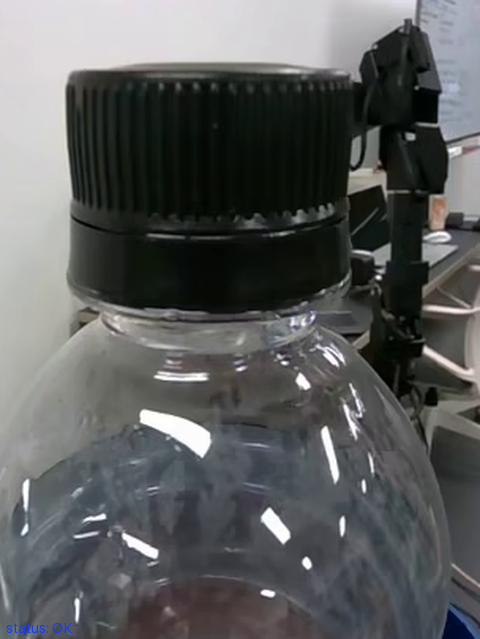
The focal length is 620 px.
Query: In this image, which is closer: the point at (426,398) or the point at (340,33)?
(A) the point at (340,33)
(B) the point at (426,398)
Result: (B)
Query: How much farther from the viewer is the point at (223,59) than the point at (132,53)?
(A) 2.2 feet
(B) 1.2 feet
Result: (B)
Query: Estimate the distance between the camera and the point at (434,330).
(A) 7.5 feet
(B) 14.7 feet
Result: (A)
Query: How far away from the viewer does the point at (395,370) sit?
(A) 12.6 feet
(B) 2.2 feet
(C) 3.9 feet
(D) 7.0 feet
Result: (B)
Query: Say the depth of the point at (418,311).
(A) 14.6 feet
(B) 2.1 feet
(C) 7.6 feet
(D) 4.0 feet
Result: (B)
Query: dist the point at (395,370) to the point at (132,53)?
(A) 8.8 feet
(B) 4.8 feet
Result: (B)
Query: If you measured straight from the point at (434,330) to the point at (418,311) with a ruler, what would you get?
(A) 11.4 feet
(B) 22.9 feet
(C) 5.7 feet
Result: (C)
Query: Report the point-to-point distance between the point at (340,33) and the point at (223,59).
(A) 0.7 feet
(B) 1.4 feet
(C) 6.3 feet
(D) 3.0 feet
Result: (D)
